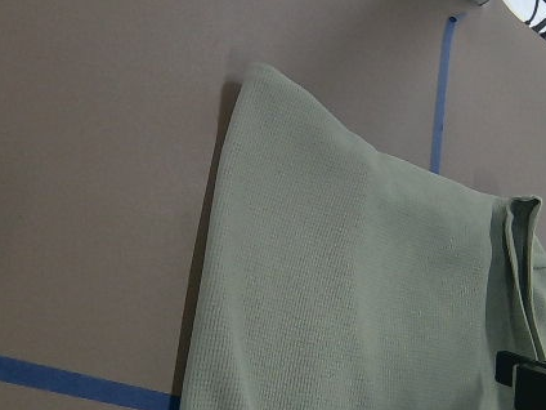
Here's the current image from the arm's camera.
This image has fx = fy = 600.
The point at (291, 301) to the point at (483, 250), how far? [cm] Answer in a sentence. The real-world distance between the point at (291, 301) and the point at (483, 250) is approximately 18.9 centimetres.
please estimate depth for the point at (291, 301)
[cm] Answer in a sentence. The depth of the point at (291, 301) is 34.3 centimetres.
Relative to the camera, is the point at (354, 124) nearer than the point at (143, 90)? no
